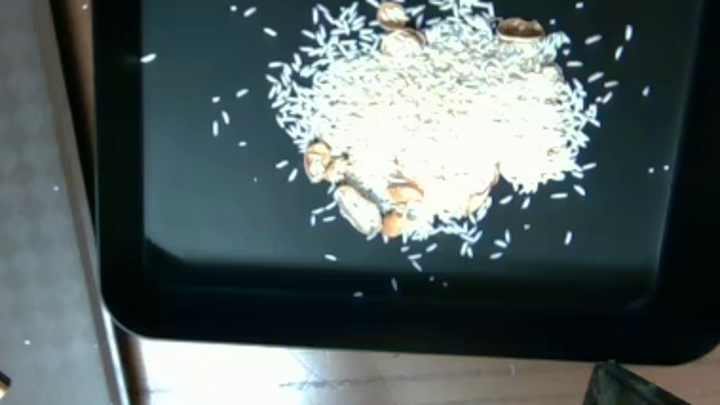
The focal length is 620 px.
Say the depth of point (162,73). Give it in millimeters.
About 277 millimetres from the camera.
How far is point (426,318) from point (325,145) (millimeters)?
About 96 millimetres.
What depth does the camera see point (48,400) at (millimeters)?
Somewhere near 310 millimetres.
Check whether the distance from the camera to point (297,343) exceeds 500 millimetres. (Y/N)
N
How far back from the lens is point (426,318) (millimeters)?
I'd say 306 millimetres.
